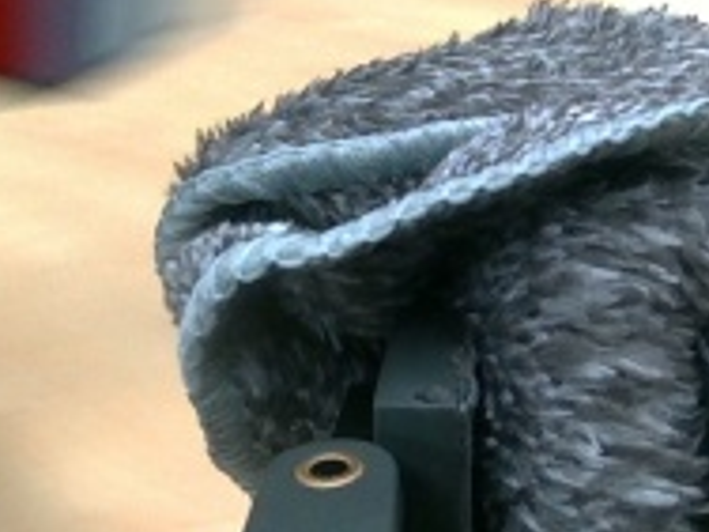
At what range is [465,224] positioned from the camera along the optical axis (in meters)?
0.085

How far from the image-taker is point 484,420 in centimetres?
8.1

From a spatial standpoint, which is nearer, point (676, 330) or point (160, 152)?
point (676, 330)

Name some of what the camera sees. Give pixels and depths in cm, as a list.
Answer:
- cloth [537,239]: 8.2 cm

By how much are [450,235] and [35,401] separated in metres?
0.210

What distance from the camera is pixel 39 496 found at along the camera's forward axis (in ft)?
0.762

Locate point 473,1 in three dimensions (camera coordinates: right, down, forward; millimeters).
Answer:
(72, -159, 492)

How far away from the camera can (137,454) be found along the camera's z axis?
0.781ft

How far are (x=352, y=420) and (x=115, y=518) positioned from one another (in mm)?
157

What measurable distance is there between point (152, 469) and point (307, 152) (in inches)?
6.52

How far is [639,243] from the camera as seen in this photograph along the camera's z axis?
7.8cm

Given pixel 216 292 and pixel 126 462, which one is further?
pixel 126 462

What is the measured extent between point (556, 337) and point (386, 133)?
0.029 metres

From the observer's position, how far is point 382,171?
0.088 m

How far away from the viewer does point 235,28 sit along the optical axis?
51.0 centimetres

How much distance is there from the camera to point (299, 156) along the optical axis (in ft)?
0.293

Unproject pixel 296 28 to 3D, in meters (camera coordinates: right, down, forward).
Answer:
(-0.032, -0.138, 0.496)

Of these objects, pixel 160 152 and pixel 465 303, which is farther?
pixel 160 152
